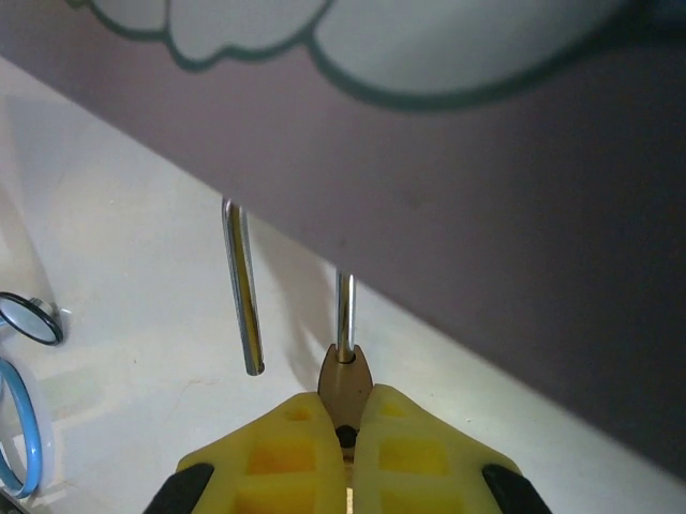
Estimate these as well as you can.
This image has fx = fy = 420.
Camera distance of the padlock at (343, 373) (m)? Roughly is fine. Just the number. 0.10
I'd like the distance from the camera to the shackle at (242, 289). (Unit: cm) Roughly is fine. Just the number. 13
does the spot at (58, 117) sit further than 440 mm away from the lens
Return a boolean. False
